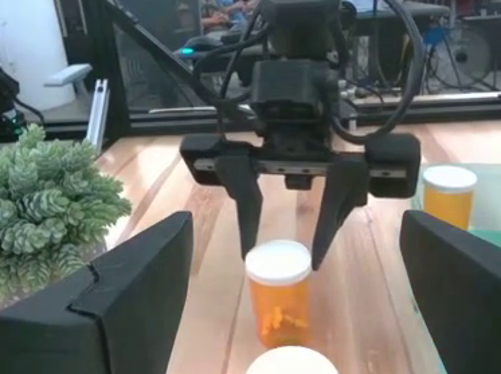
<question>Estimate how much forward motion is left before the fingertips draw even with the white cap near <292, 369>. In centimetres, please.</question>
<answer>6.7</answer>
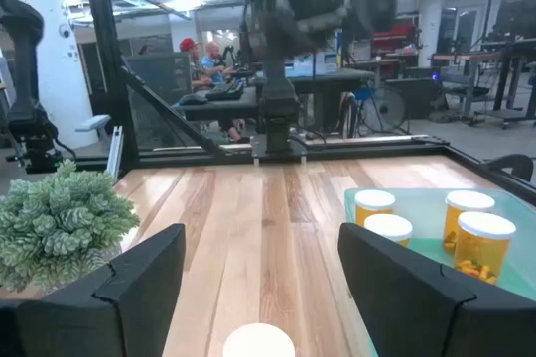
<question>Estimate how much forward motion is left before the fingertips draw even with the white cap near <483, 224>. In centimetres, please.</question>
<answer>18.5</answer>
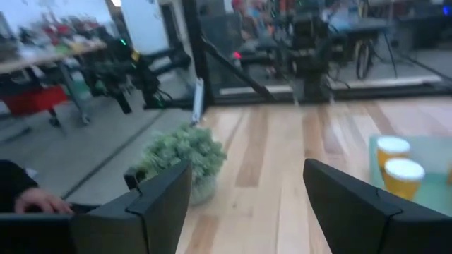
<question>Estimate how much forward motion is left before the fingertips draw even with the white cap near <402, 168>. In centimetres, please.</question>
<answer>19.4</answer>
